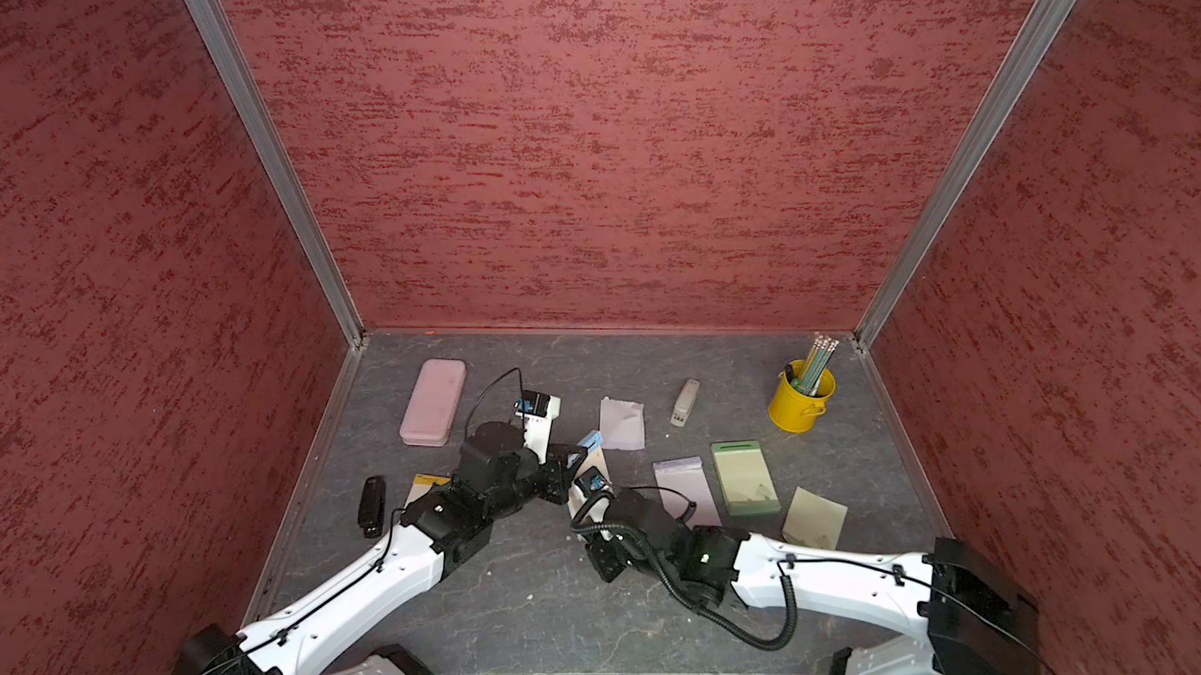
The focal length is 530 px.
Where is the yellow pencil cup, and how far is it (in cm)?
(792, 410), 101.8 cm
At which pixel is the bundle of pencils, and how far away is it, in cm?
(821, 348), 97.9 cm
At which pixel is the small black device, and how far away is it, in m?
(375, 491), 0.941 m
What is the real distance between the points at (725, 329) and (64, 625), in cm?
119.3
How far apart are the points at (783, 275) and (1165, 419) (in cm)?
64.3
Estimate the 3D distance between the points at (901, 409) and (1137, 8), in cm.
71.4
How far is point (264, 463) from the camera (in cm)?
93.6
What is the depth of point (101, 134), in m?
0.619
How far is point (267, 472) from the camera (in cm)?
94.1
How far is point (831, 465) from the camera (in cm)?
102.5
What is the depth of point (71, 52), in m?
0.581
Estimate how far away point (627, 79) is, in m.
0.833
